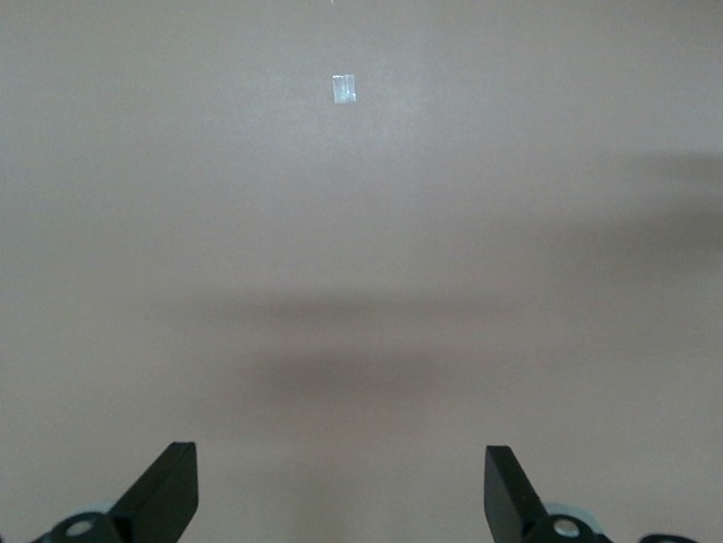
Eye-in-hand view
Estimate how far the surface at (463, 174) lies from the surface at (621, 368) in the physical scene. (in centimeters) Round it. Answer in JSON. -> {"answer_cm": 32}
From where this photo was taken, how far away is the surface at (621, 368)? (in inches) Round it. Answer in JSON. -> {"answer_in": 24}
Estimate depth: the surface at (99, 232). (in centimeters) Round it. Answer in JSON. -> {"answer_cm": 57}
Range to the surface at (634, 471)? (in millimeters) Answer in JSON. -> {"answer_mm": 648}
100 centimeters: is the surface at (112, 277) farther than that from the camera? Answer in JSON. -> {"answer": false}
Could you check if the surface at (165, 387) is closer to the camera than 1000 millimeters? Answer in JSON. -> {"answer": true}
